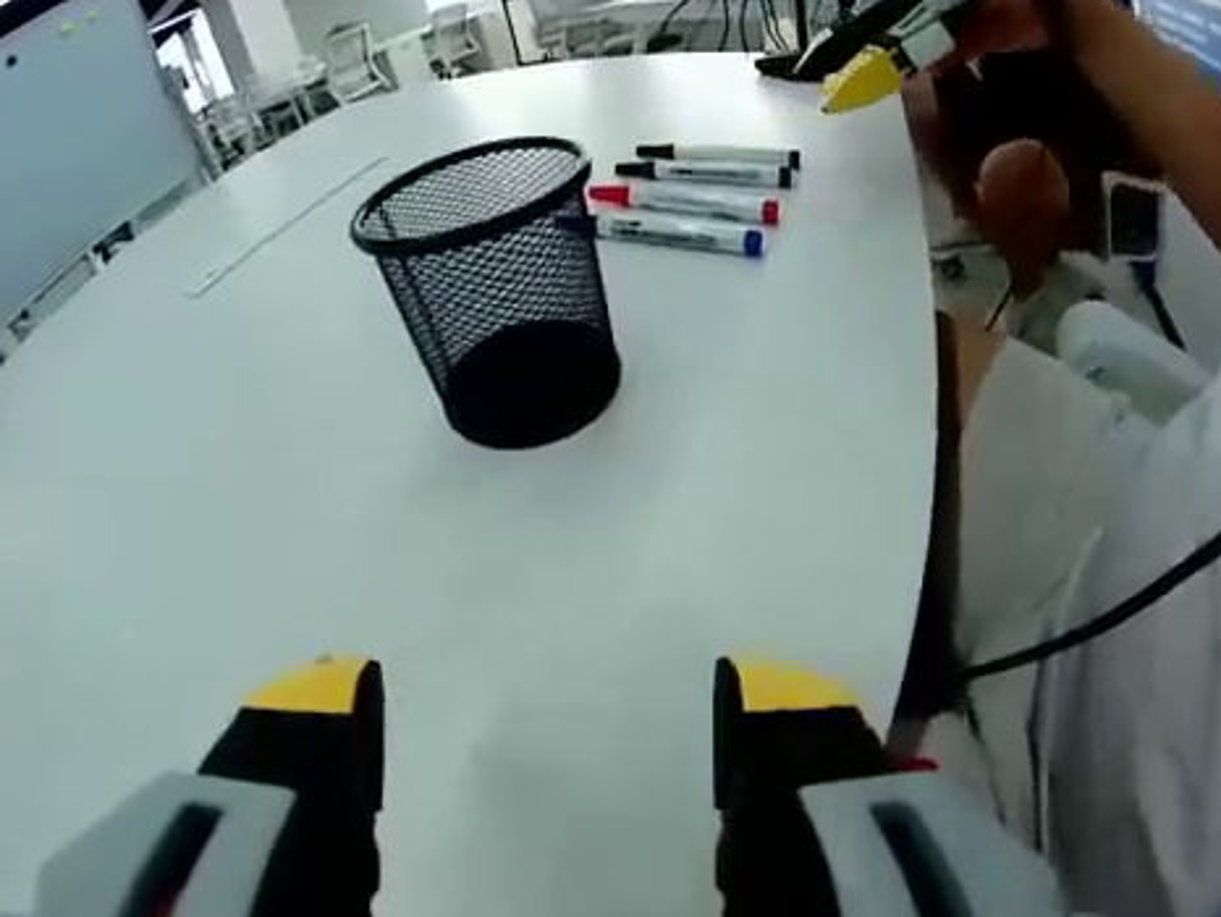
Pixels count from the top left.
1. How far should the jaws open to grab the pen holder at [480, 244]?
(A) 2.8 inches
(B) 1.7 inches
A
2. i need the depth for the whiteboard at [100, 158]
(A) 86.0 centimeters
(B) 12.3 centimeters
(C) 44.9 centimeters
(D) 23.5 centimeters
A
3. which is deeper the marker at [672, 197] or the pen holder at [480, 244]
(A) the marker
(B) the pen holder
A
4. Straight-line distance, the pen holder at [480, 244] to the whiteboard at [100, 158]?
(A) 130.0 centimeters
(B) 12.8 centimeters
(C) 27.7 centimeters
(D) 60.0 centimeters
A
